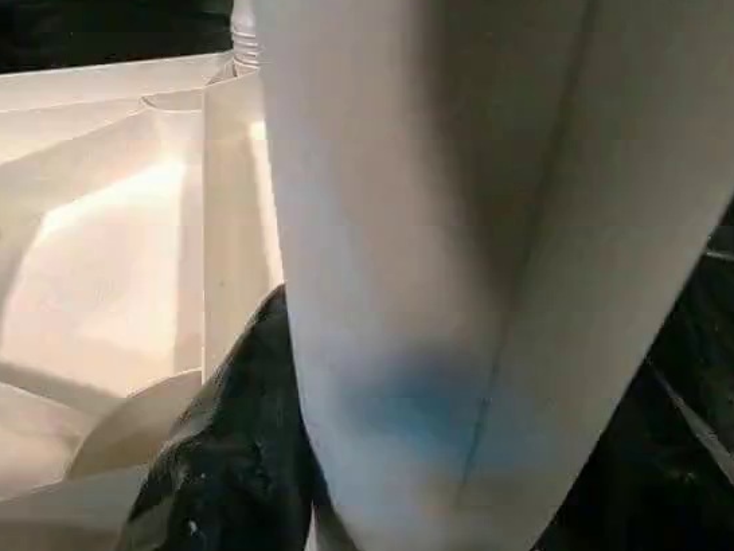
Distance of pixel (x=451, y=520) from the lens? [inches] Return JSON. Answer: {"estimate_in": 2.8}
Which is farther out, the white tapered leg at pixel (x=452, y=215) or pixel (x=425, y=500)? Return JSON. Answer: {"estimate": "pixel (x=425, y=500)"}
How far away does pixel (x=421, y=106) sit from the point where this was shot? [inches] Return JSON. Answer: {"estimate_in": 1.7}
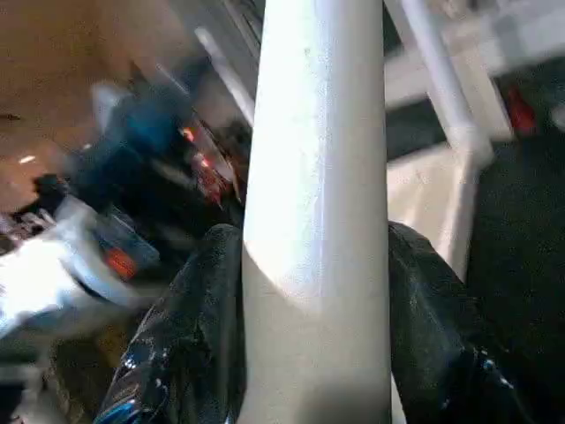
Distance of the leg at pixel (x=319, y=176) from the lens? [inches] Return JSON. Answer: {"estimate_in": 3.3}
Which is farther out, pixel (x=485, y=295) or pixel (x=251, y=278)? Return JSON. Answer: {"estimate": "pixel (x=485, y=295)"}
How far away does pixel (x=357, y=394) sit from the point where this was shot? [inches] Return JSON. Answer: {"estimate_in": 3.0}
